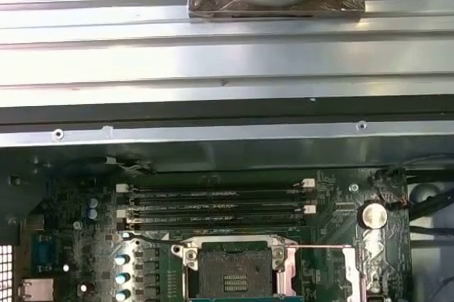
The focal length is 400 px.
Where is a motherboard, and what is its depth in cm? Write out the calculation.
Pixel: (120, 253)
Edges: (23, 281), (411, 281)
Apparent size = 411 - 23 = 388 px
Actual size ≈ 30.1 cm
Distance = focal length * actual size / apparent size = 400 * 30.1 / 388 = 31.0 cm
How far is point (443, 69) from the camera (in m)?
0.352
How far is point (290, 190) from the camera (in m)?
0.323
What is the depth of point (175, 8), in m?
0.362
